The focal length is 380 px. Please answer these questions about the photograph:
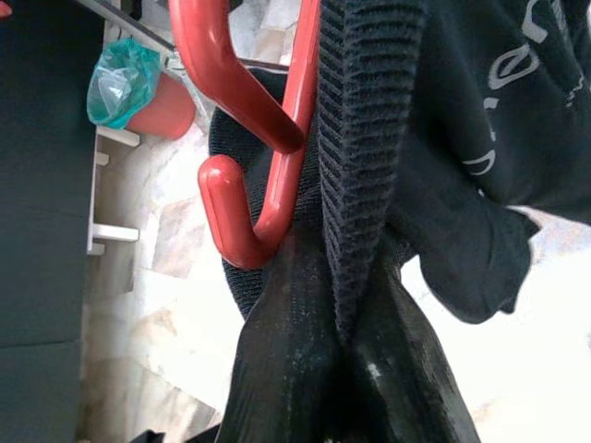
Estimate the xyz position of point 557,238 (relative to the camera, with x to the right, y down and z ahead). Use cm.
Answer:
(42.0, 2.7, 59.7)

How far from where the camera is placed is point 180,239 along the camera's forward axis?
3.549 feet

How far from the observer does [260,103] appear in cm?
7.1

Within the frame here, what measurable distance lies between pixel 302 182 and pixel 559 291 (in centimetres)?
63.6

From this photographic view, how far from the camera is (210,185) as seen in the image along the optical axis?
74 millimetres

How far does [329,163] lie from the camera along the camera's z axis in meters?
0.064

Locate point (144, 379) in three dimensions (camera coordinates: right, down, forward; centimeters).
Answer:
(-43.9, 45.2, 106.4)

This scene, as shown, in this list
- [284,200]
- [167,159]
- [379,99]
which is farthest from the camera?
[167,159]

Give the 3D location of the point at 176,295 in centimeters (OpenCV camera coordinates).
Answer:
(-34.0, 20.8, 104.7)

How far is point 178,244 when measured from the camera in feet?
3.556

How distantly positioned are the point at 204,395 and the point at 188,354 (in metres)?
0.113

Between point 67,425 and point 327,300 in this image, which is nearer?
point 327,300

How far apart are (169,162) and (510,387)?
105.5cm

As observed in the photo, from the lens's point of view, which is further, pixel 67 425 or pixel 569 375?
pixel 67 425

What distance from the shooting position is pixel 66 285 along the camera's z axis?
941 millimetres

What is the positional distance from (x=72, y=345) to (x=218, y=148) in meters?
1.031

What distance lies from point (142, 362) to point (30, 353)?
0.972ft

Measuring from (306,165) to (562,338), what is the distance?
635 millimetres

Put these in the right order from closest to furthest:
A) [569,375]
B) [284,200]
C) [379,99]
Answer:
[379,99] < [284,200] < [569,375]

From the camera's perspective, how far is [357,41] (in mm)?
56

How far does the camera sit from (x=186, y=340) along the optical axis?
3.274 ft

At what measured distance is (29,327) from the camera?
2.843ft

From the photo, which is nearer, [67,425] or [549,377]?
[549,377]
